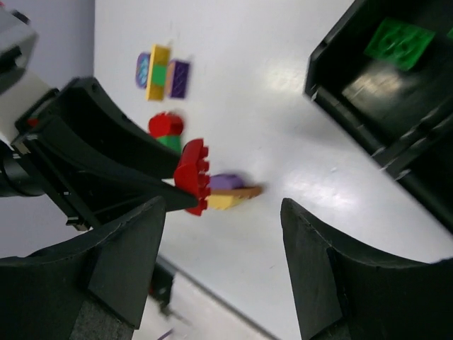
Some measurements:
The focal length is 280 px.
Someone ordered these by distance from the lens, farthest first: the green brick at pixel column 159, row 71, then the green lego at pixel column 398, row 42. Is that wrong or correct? correct
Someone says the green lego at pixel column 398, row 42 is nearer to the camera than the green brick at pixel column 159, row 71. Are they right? yes
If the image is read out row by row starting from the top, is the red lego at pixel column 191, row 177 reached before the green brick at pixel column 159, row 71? no
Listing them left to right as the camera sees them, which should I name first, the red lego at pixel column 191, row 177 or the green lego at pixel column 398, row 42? the red lego
